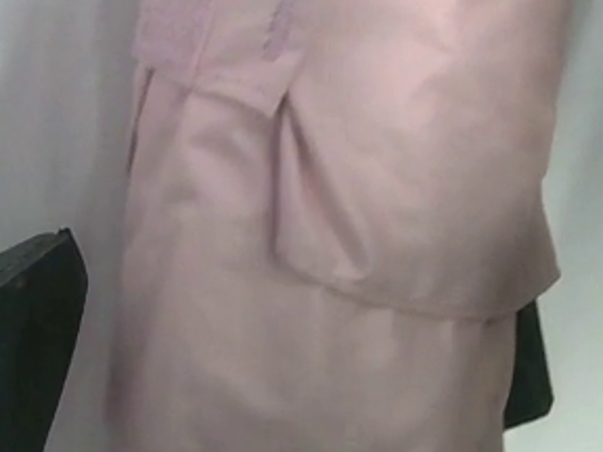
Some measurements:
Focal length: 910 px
The surface at x=95, y=404: less than 9.6 cm from camera? Answer yes or no. No
Tell me which of the surface at x=331, y=438 and the surface at x=557, y=139 is more distant from the lens. surface at x=557, y=139
The surface at x=216, y=383: more than 6 cm from the lens or not? Answer yes or no. Yes
closer to camera: the surface at x=459, y=256 or the surface at x=597, y=260? surface at x=459, y=256
How far does the surface at x=32, y=155 lie from the point of view of this shot (centimetres)? 15.2
Any idea how far the surface at x=95, y=404 is from the surface at x=216, y=383 (centimetres)? 5.8
Give an estimate of the distance between the surface at x=459, y=256 and the surface at x=32, y=155. In centimetres, please. 7.4
